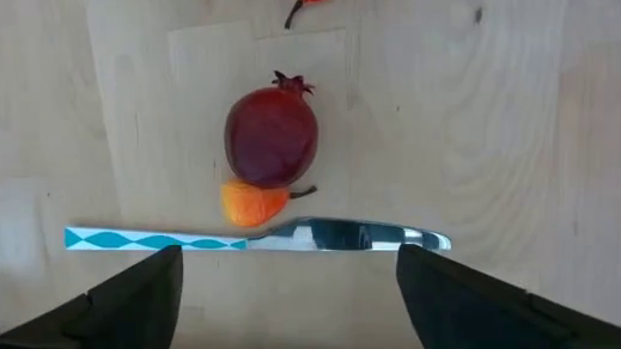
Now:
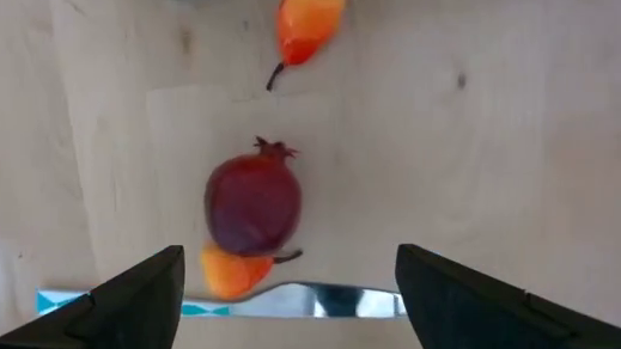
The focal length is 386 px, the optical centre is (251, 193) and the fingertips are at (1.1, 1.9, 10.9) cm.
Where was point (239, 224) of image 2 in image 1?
[258, 155]
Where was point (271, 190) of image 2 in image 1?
[289, 123]
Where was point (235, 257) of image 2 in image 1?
[253, 188]
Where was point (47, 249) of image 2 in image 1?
[73, 189]
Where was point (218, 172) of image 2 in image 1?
[238, 106]
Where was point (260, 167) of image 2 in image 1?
[278, 101]
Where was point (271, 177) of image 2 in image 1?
[289, 111]
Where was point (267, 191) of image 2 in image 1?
[285, 124]
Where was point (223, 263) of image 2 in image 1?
[242, 194]
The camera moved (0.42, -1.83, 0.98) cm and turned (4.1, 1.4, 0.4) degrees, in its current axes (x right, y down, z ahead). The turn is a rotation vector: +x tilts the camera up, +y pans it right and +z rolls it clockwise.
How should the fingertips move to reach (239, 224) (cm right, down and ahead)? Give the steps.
In image 1: (258, 155)
Lens distortion: small
Without the rotation = (258, 155) rotated by (-4.1, -1.4, -0.4) degrees = (248, 183)
Parallax in y = 183 - 224 = -41 px
Pixels from centre = 183 - 193 = -10 px
Depth = (focal length * move down - pixels from centre * move ahead) / parallax = (386 * (-1.83) - (-10) * 0.98) / (-41) = (-706.38 - (-9.8)) / (-41) = -696.58 / (-41) = 17.0 cm
Right of the camera = (x - centre x) * depth / focal length = (239 - 251) * 17.0 / 386 = -0.5 cm
Down from the camera = (y - centre y) * depth / focal length = (224 - 193) * 17.0 / 386 = 1.4 cm
From the fingertips = (right, down, depth) - fingertips = (-0.5, 1.4, 17.0) - (1.1, 1.9, 10.9) = (-1.6, -0.5, 6.1) cm
If I closed now, would that point be between the fingertips? no
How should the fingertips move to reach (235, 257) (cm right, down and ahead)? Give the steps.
In image 1: (253, 188)
Lens distortion: small
Without the rotation = (253, 188) rotated by (-4.1, -1.4, -0.4) degrees = (244, 216)
Parallax in y = 216 - 257 = -41 px
Pixels from centre = 216 - 193 = 23 px
Depth = (focal length * move down - pixels from centre * move ahead) / parallax = (386 * (-1.83) - 23 * 0.98) / (-41) = (-706.38 - 22.54) / (-41) = -728.92 / (-41) = 17.8 cm
Right of the camera = (x - centre x) * depth / focal length = (235 - 251) * 17.8 / 386 = -0.7 cm
Down from the camera = (y - centre y) * depth / focal length = (257 - 193) * 17.8 / 386 = 3.0 cm
From the fingertips = (right, down, depth) - fingertips = (-0.7, 3.0, 17.8) - (1.1, 1.9, 10.9) = (-1.8, 1.1, 6.9) cm
If I closed now, would that point be between the fingertips? no
